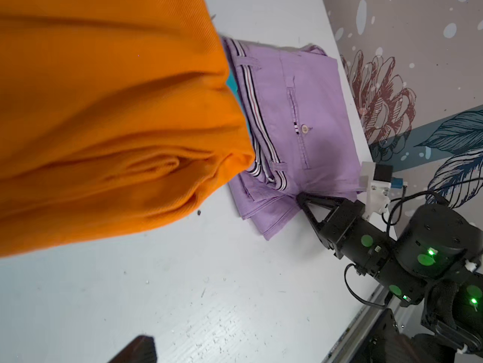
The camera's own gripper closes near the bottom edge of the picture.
The left/right displacement of the cloth at pixel (82,132) relative to the tool tip is 4.7 inches left.
Viewed through the wrist-mounted camera, the cloth at pixel (82,132) is displaced vertically from the gripper's boresight by 2.1 inches up.
The gripper's remaining advance to be level with the cloth at pixel (82,132) is 3.8 inches.
